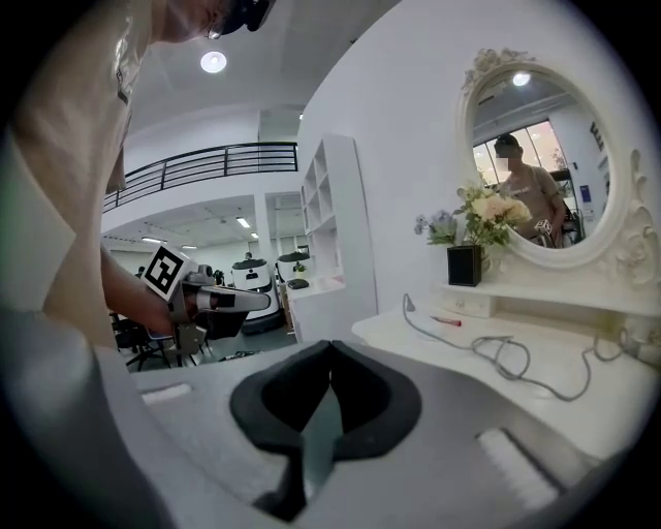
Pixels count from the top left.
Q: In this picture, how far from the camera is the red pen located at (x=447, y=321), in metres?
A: About 0.390 metres.
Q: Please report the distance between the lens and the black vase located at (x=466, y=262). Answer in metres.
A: Estimated at 0.388 metres.
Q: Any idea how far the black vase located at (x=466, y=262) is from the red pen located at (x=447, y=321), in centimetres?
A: Around 18.7 centimetres, point to point.
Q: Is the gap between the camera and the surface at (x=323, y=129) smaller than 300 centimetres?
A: yep
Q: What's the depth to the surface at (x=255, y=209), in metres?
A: Approximately 2.838 metres.
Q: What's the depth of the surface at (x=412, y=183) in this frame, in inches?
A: Somewhere near 27.4 inches.
